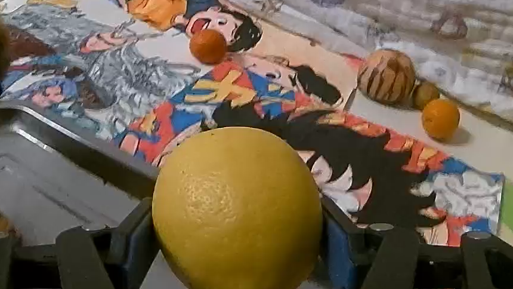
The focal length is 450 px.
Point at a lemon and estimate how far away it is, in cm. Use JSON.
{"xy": [238, 218], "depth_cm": 11.0}
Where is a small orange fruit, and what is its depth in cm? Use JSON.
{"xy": [440, 116], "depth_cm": 34.7}
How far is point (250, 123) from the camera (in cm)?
34.5
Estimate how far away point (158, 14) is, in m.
0.472
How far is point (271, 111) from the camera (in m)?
0.360
